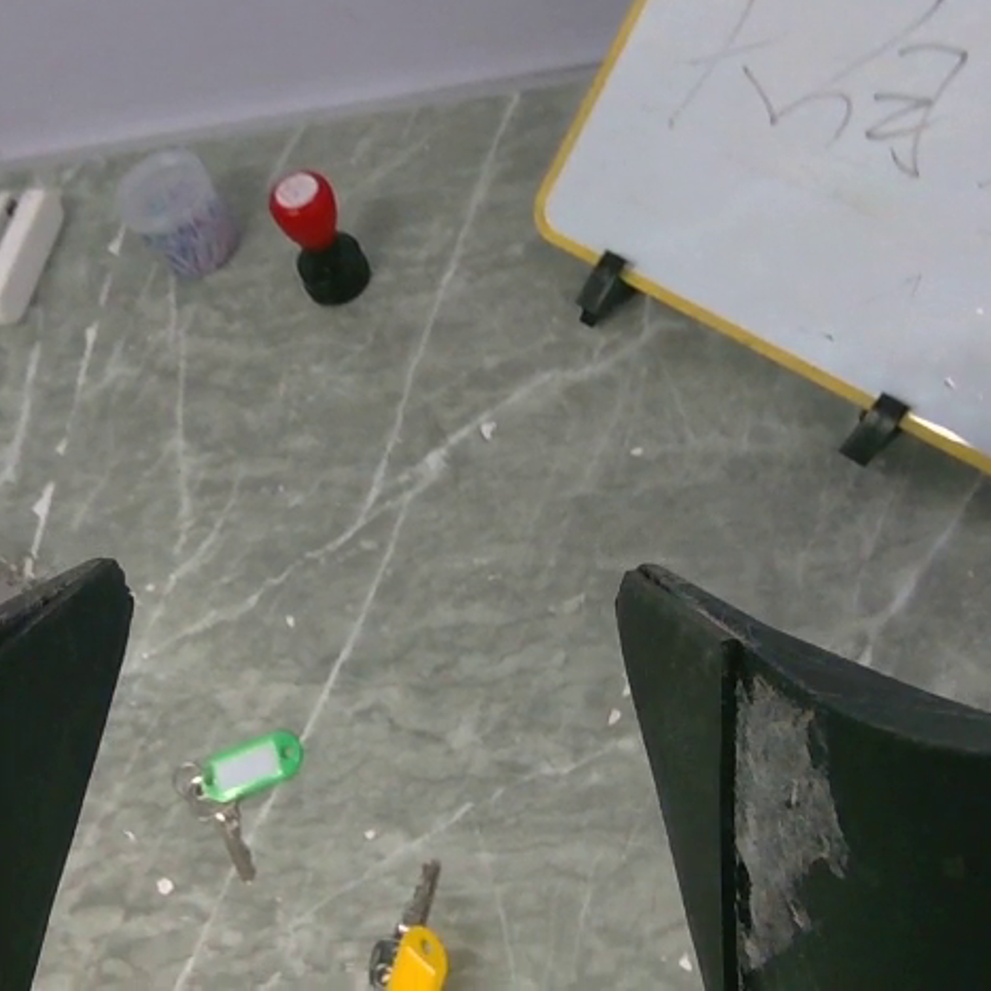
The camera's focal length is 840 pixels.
Operator: Measuring each object's horizontal distance from the right edge of the image, which is closer, the green key seen at (x=264, y=762) or the yellow key seen at (x=423, y=960)?
A) the green key
B) the yellow key
Robot: B
Operator: Which way must the camera pan, right or left, for the green key seen at (x=264, y=762) to arrive at the middle of the frame?
A) left
B) right
Robot: A
Operator: Would a depth camera at this viewpoint give the red-topped black knob seen at (x=334, y=268) a greater depth reading than the yellow key seen at (x=423, y=960)?
A) no
B) yes
Robot: B
Operator: Which side of centre, right or left, is the only one the red-topped black knob seen at (x=334, y=268) is present in?
A) right
B) left
Robot: B
